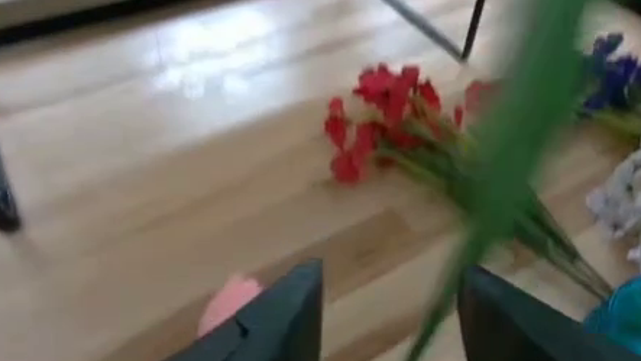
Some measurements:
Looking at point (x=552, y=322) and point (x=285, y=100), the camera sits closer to point (x=552, y=322).
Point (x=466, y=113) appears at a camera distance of 40.5 centimeters.
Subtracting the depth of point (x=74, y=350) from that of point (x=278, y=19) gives 21.6 centimeters.
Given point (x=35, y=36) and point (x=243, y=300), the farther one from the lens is point (x=35, y=36).
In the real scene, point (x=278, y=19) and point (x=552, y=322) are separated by 46.6 centimeters, point to point.
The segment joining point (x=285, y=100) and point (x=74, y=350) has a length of 24.4 centimeters.
